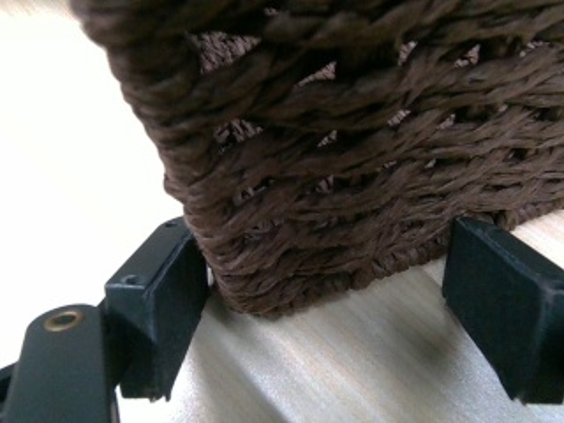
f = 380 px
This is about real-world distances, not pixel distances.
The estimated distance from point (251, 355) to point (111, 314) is 4.3 cm.
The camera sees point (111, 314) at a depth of 6.2 cm.
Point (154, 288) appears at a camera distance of 6.1 cm.
